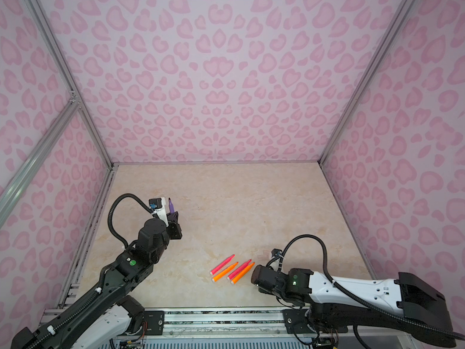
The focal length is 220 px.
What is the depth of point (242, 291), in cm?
82.0
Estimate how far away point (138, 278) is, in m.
0.540
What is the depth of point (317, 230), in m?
0.968
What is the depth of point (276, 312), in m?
0.780
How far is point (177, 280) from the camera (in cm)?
84.2
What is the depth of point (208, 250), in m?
0.919
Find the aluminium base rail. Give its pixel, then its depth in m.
(194, 329), 0.739 m
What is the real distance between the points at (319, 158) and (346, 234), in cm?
46.3
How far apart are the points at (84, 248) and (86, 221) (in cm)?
14.6
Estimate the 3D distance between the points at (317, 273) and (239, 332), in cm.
35.5
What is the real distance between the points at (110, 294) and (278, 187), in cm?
88.9
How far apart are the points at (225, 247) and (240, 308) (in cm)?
22.9
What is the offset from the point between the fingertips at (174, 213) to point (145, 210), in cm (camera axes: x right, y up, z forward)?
-6.4, 2.7, -14.5
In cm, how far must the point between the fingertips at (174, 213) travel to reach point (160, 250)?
18.3
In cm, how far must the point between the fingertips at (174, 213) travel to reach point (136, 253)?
21.7
